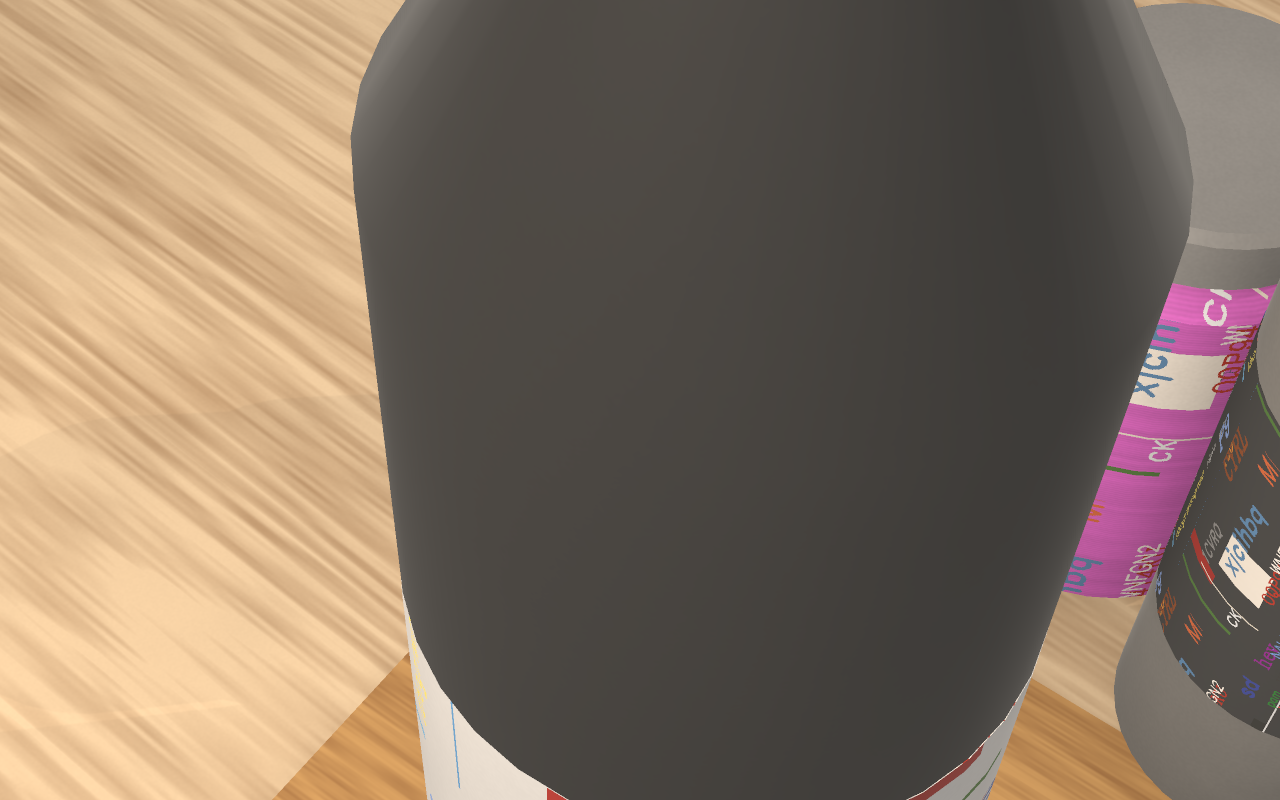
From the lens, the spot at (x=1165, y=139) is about 0.205 meters away.
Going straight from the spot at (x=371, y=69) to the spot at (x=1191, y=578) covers 0.226 meters.
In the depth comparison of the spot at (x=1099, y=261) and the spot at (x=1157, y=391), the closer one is the spot at (x=1099, y=261).
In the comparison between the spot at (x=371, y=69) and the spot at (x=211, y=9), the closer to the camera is the spot at (x=371, y=69).
